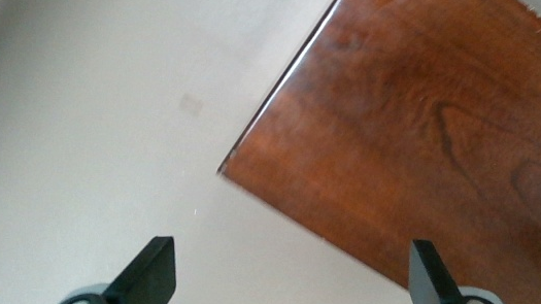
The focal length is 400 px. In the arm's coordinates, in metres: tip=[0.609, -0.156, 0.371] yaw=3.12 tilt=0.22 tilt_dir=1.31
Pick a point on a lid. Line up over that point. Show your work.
Lid: pixel (461, 144)
Spot straight below the gripper: (317, 111)
Error right in the picture ≈ 0.118 m
Error up in the picture ≈ -0.029 m
Picture right, in the arm's axes = (cos(yaw), sin(yaw)) = (cos(3.12), sin(3.12)) = (-1.000, 0.022)
Picture up, in the arm's axes = (-sin(yaw), cos(yaw)) = (-0.022, -1.000)
Move = error right × picture right + error up × picture up = 0.118 × (-1.000, 0.022) + (-0.029) × (-0.022, -1.000) = (-0.117, 0.032) m
Goal = tip + move = (0.609, -0.156) + (-0.117, 0.032) = (0.492, -0.124) m
Distance to move = √((-0.117)² + 0.032²) = 0.121 m
Lined up before the move (within 0.02 m)? 0.121 ≥ 0.02, so no
